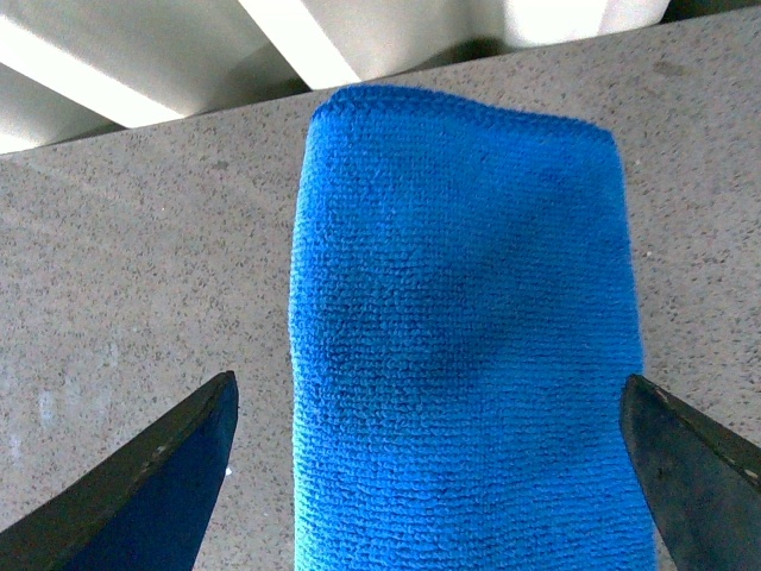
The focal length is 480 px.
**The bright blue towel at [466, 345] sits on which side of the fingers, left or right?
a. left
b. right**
b

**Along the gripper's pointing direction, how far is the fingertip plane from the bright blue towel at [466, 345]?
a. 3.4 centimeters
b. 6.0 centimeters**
a

